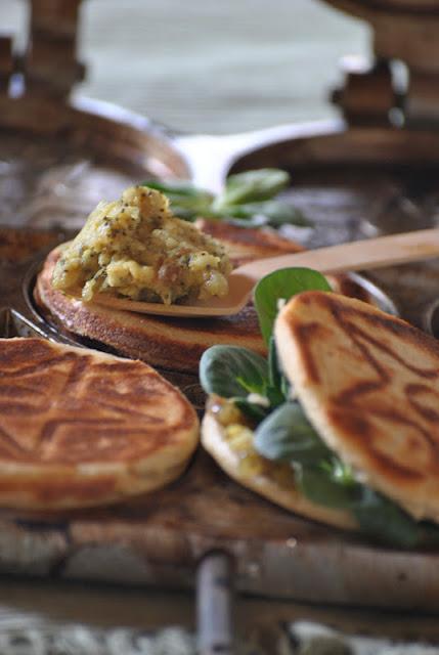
nearer to lens (the green leaf garnish @ (234, 199) / the flatbread sandwich @ (150, 329)): the flatbread sandwich
the point at (279, 482) z-depth: 41.8 centimetres
the point at (38, 23) camera distance: 79.2 centimetres
